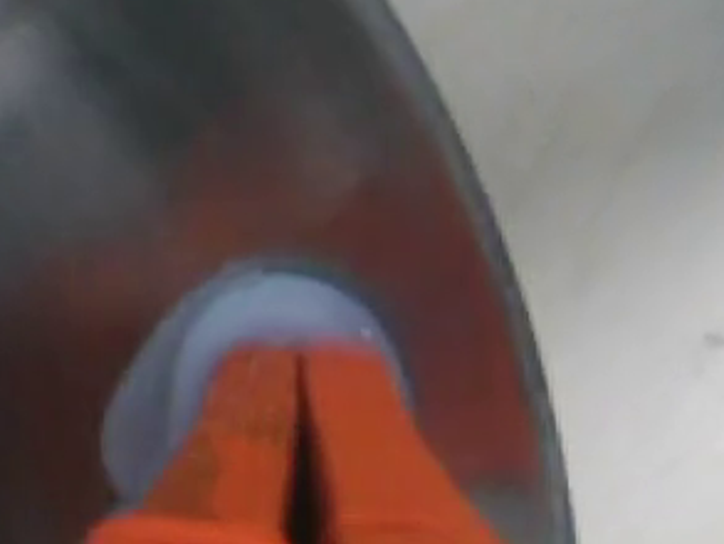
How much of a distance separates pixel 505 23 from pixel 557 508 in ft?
0.175

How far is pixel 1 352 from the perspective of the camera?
11.4cm

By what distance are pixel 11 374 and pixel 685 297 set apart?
7.6cm

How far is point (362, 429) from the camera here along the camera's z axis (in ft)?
0.331

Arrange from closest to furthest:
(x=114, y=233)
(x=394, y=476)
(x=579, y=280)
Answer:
(x=394, y=476) → (x=114, y=233) → (x=579, y=280)

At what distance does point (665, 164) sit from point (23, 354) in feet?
0.240

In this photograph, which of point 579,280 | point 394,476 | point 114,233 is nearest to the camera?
point 394,476

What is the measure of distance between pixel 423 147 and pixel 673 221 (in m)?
0.034

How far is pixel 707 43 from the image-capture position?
138 millimetres

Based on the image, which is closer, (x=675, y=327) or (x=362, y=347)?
(x=362, y=347)

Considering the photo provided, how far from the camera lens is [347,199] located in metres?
0.122

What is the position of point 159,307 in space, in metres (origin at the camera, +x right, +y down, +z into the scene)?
(-0.020, 0.003, 0.118)

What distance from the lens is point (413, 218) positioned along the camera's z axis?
12.5cm

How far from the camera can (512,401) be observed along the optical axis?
0.134 m

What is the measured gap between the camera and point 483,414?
133 millimetres

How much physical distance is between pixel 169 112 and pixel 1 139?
16 millimetres

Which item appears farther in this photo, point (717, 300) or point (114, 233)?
point (717, 300)

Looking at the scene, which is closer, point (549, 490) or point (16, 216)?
point (16, 216)

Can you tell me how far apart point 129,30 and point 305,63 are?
18 millimetres

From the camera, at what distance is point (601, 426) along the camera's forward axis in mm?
144

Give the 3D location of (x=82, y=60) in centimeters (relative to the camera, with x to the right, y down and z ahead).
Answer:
(-2.6, -1.9, 11.0)

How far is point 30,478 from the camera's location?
118 mm

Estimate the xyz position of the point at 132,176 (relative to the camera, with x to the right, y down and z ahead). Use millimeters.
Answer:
(-22, -9, 114)
